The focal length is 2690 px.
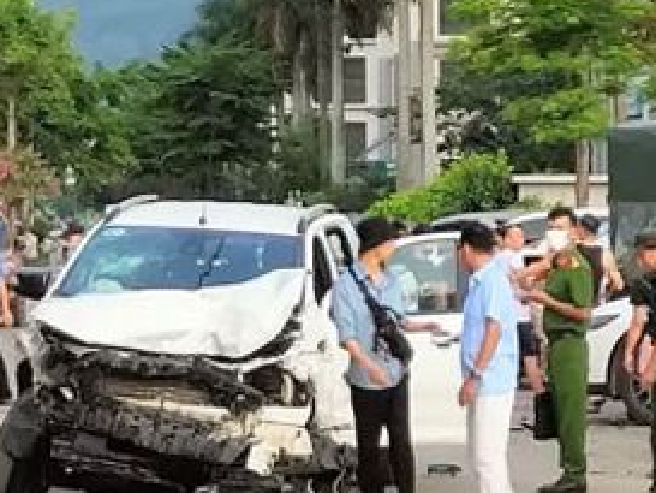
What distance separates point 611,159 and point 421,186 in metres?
39.2

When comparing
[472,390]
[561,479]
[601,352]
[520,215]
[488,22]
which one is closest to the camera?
[472,390]

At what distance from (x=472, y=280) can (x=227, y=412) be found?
169 cm

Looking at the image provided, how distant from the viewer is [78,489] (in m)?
17.1

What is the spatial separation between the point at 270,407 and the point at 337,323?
48.2 inches

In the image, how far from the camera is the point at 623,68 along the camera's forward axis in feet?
142

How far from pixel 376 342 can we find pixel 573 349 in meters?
2.92

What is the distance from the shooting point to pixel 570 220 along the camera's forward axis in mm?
20912

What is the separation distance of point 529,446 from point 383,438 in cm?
645

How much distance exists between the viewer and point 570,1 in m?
42.8

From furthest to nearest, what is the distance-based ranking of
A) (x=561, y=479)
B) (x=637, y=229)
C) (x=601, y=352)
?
(x=637, y=229) > (x=601, y=352) > (x=561, y=479)

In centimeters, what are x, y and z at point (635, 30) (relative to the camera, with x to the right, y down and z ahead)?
(500, -351, 4366)

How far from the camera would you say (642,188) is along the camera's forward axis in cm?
3055

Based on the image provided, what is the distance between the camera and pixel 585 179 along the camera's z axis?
54.6 m

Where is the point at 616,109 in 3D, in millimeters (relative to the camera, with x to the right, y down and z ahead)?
(5204, -2472, 48497)

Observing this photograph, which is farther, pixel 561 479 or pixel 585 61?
pixel 585 61

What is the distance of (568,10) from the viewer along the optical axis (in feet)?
141

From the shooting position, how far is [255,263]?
56.0ft

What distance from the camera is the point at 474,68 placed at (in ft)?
149

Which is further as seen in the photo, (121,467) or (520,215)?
(520,215)

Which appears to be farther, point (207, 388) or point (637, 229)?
point (637, 229)

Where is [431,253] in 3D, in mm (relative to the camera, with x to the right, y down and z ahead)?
(950, 66, 24739)

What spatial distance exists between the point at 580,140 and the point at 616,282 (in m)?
24.2
